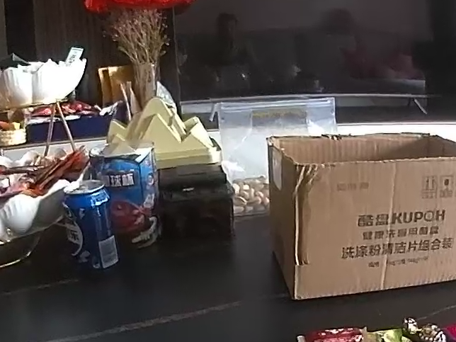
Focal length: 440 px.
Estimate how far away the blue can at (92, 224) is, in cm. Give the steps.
True size ≈ 5.7 cm
Endpoints: (66, 229), (110, 222)
Size in pixels = √((110 - 66)² + (229 - 222)²) = 45 px
Depth = focal length · true size / size in pixels = 440 · 5.7 / 45 = 55.7 cm
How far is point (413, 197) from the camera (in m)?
0.42
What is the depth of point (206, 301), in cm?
48.3
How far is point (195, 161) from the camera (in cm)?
70.5
